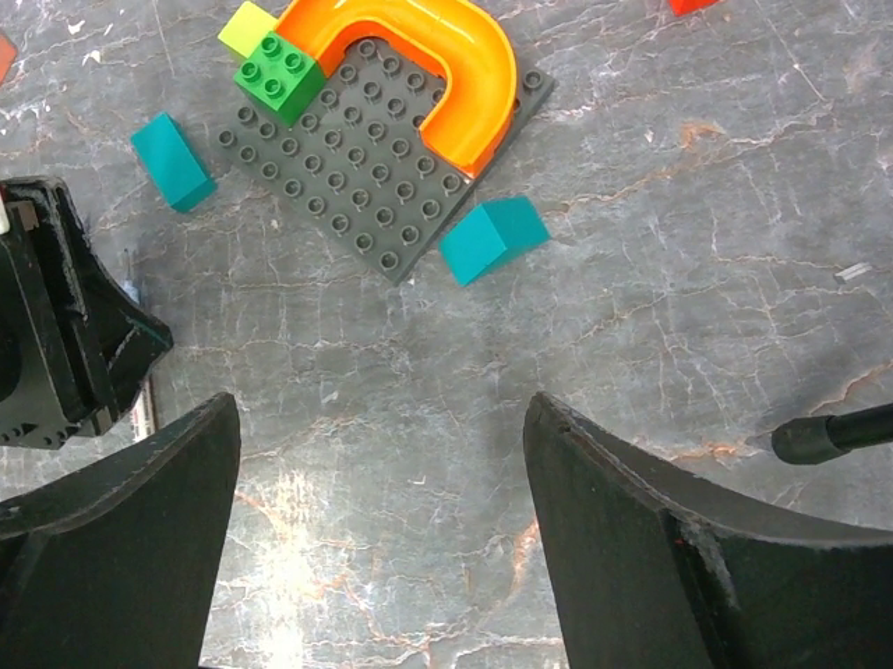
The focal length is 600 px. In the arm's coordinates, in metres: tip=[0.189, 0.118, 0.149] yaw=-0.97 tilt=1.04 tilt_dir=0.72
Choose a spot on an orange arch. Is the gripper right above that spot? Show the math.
Orange arch: at (441, 31)
Going straight down, the gripper lands at: (441, 412)
Offset right in the image ≈ 0.005 m
Offset up in the image ≈ 0.179 m
Image right, in the arm's axes = (cos(yaw), sin(yaw)) = (cos(-0.97), sin(-0.97)) = (0.565, -0.825)
Image up, in the arm's axes = (-sin(yaw), cos(yaw)) = (0.825, 0.565)
Move = offset right · image right + offset up · image up = 0.005 · (0.565, -0.825) + 0.179 · (0.825, 0.565) = (0.150, 0.097) m
New position = tip + move = (0.189, 0.118) + (0.150, 0.097) = (0.339, 0.215) m
Length of the move = √(0.150² + 0.097²) = 0.179 m
Lined up (within 0.02 m)? 0.179 ≥ 0.02, so no
